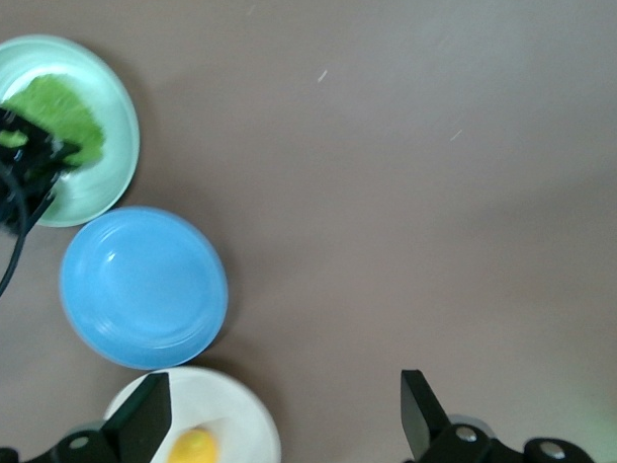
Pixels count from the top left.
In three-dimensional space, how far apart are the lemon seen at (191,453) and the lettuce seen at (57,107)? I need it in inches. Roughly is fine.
~17 in
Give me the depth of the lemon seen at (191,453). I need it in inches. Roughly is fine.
I'd say 18 in.
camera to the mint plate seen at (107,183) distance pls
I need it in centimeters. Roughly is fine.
Looks like 44 cm.
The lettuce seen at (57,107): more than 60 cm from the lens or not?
no
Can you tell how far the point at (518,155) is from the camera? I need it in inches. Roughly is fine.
Estimated at 17 in.
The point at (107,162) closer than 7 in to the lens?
no
